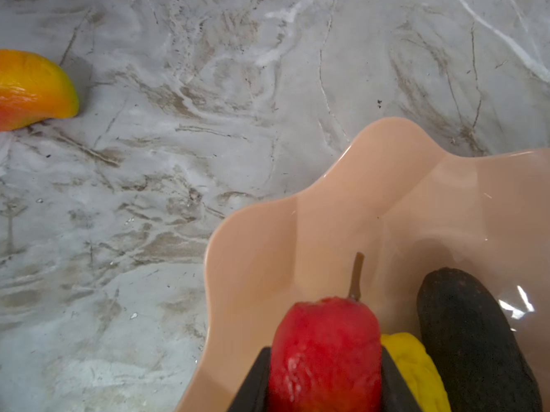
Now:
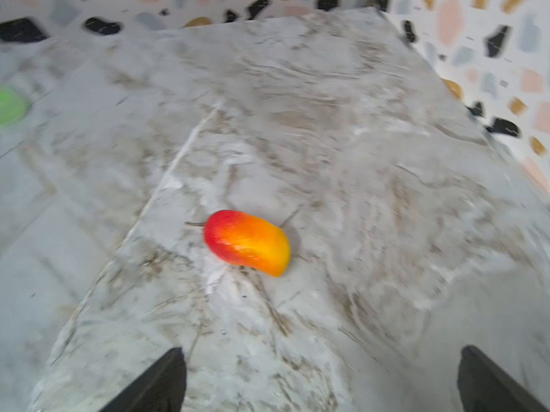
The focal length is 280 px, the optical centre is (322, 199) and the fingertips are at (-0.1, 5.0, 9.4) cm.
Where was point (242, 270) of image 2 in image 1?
[33, 132]
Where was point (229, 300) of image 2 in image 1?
[31, 168]
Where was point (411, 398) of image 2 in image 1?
[280, 148]
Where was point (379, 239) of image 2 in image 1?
[193, 18]
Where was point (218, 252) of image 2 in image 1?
out of view
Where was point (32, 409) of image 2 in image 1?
out of view
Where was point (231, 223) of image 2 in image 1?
out of view
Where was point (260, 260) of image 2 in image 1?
[34, 101]
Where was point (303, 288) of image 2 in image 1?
[117, 113]
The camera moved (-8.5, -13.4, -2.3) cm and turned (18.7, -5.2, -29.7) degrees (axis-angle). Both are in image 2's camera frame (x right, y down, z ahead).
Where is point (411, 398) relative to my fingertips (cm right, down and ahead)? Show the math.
In image 1: (280, 148)
Lens distortion: small, but non-square pixels can throw off triangulation
Depth by eye: about 23.8 cm
Right of the camera: about 7.6 cm
Down from the camera: about 15.9 cm
Offset = (right, down, depth) - fingertips = (7.6, 15.9, 23.8) - (-0.1, 5.0, 9.4) = (7.7, 10.9, 14.4) cm
Between the fingers? no
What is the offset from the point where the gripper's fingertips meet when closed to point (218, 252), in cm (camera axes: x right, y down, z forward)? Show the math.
In image 1: out of view, so can't triangulate
Depth by eye: about 24.5 cm
Right of the camera: about -9.1 cm
Down from the camera: about 4.4 cm
Offset = (right, down, depth) - fingertips = (-9.1, 4.4, 24.5) - (-0.1, 5.0, 9.4) = (-9.0, -0.6, 15.1) cm
Between the fingers? no
